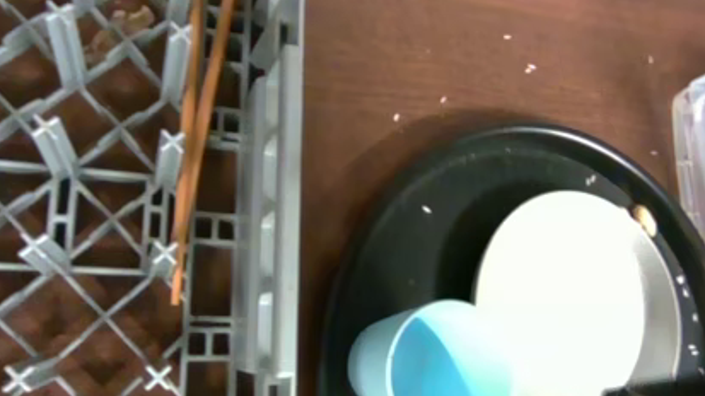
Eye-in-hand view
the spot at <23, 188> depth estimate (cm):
30.4
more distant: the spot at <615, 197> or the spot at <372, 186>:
spot at <615, 197>
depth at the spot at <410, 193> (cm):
39.3
